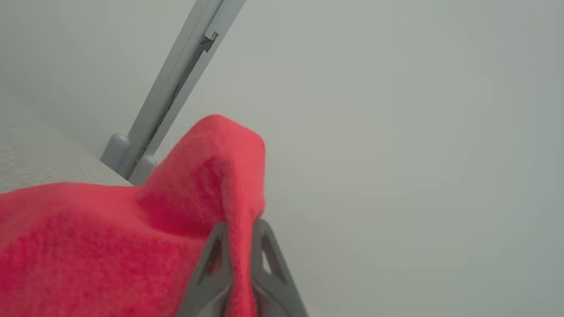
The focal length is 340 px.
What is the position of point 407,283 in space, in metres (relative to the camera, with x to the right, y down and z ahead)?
(0.244, 0.245, 0.676)

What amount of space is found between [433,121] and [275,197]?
294 mm

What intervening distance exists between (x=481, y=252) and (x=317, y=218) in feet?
0.99

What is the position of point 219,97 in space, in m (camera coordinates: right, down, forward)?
(-0.114, -0.109, 0.610)

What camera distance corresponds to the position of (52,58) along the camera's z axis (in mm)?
609

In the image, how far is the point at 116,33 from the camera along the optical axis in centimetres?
59.3

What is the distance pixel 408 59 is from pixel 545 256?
43.3cm

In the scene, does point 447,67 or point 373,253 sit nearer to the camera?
point 447,67

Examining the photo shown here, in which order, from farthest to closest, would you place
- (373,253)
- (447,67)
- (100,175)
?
(373,253), (447,67), (100,175)

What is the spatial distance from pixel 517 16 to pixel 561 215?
13.29 inches

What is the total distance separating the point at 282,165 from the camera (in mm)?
633

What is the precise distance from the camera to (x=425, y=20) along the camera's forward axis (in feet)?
1.85

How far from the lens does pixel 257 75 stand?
597 mm

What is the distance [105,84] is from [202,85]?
192 millimetres

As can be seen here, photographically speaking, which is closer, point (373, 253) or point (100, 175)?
point (100, 175)

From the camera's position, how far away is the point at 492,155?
1.987 feet

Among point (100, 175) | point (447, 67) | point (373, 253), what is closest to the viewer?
point (100, 175)

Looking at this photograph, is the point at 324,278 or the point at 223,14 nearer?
the point at 223,14

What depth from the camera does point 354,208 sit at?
64.5 cm

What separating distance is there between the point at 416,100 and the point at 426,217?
0.685 feet

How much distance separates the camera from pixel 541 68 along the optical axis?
1.863 feet

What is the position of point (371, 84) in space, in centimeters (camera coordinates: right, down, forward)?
(14.1, -11.8, 59.0)

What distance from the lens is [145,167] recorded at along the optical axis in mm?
629
